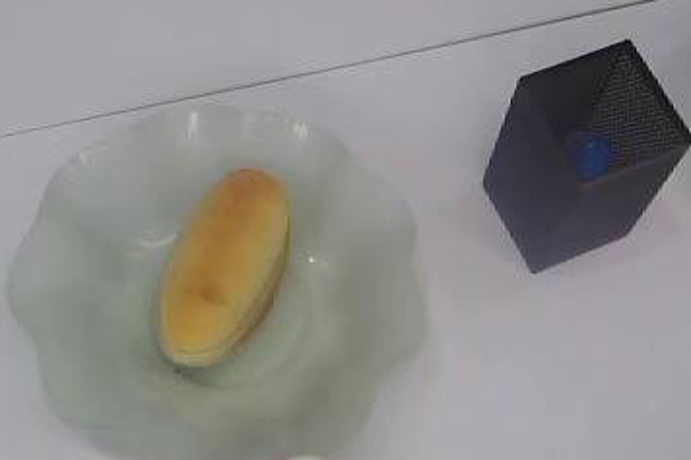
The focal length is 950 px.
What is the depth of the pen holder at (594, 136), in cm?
56.4
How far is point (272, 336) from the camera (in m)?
0.548
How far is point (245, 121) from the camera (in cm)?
54.7
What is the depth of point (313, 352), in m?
0.553
